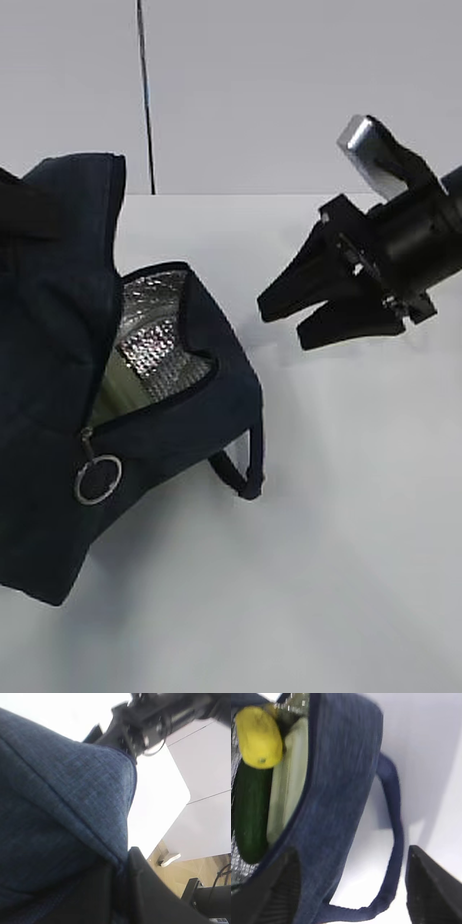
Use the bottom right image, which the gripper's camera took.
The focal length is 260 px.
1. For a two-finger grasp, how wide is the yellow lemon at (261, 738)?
Approx. 4.1 centimetres.
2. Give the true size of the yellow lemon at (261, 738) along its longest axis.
Approx. 6.3 centimetres.
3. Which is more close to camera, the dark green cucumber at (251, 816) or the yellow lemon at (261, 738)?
The yellow lemon.
